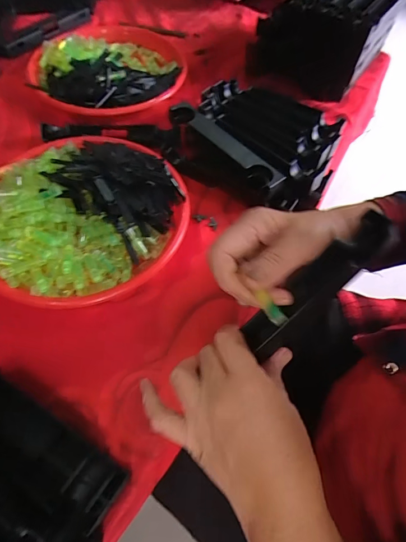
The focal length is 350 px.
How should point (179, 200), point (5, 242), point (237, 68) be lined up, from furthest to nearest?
point (237, 68)
point (179, 200)
point (5, 242)

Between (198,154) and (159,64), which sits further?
(159,64)

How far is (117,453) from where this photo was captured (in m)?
0.315

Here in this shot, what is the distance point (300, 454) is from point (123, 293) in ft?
0.748

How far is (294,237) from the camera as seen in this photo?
26.0 cm

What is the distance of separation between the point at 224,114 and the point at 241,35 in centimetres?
33.0

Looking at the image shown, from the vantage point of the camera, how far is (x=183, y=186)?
0.447 m

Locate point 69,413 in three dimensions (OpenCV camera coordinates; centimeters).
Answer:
(-12.5, 13.3, 33.1)

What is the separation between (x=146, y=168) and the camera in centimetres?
43.5

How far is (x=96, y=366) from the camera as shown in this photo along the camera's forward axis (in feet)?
1.169

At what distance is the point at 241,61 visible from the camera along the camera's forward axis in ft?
2.331

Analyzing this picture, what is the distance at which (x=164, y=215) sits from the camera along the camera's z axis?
43.1 cm

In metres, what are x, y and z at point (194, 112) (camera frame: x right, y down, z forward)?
(-0.012, -0.221, 0.492)

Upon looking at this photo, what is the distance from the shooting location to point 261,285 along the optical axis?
25.1cm

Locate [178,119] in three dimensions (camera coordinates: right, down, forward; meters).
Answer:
(-0.035, -0.214, 0.499)

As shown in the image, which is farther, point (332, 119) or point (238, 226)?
point (332, 119)

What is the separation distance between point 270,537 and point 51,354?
10.08 inches

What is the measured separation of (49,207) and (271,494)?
35.5cm

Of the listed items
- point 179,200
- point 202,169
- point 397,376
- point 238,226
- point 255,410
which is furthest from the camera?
point 202,169

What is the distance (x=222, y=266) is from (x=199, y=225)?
7.90 inches

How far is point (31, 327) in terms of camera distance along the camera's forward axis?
371 mm

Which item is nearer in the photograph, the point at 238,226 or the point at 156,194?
the point at 238,226

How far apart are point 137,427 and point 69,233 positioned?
0.221 metres
